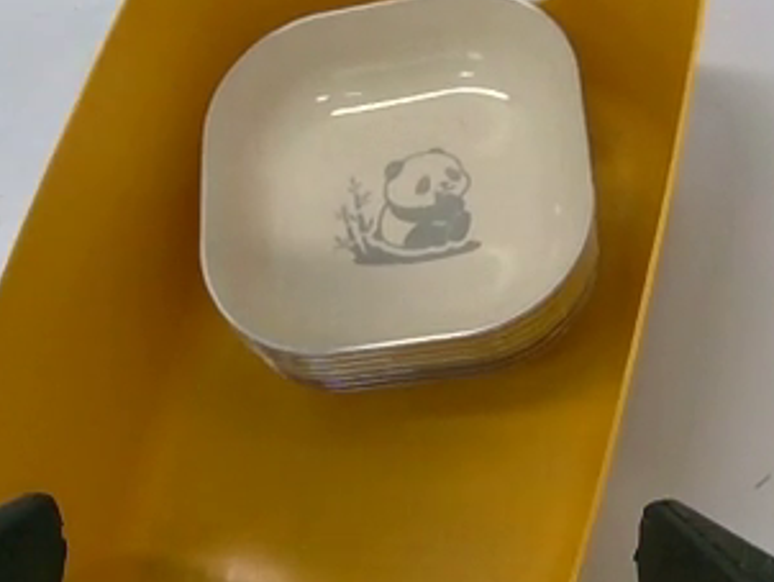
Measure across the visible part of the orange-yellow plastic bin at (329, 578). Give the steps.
Real size ≈ 22.7 cm
Edge pixels: (34, 204), (622, 400)
Size in pixels = √((622 − 34)² + (400 − 204)²) = 620 px
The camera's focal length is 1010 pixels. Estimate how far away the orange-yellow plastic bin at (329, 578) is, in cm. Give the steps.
Depth = focal length × real size ÷ size in pixels = 1010 × 22.7 ÷ 620 = 37.0 cm
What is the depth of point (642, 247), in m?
0.405
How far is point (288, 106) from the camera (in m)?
0.402
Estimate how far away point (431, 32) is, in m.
0.388
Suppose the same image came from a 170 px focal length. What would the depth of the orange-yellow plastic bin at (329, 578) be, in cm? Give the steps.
Depth = focal length × real size ÷ size in pixels = 170 × 22.7 ÷ 620 = 6.2 cm
